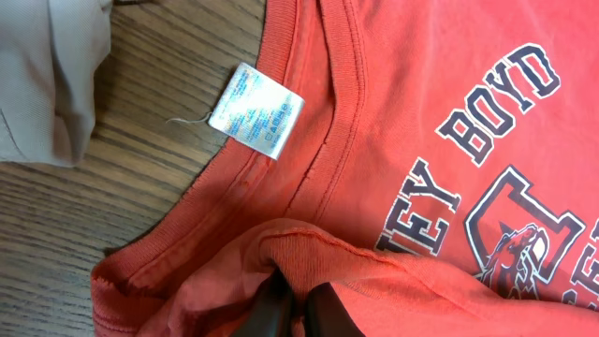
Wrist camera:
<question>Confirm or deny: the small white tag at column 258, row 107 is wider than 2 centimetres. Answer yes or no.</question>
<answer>Yes</answer>
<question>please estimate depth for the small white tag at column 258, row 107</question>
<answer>14.3 centimetres</answer>
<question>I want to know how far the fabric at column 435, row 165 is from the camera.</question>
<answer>18.3 centimetres</answer>
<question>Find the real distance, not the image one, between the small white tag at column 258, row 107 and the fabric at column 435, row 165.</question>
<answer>11.2 centimetres</answer>
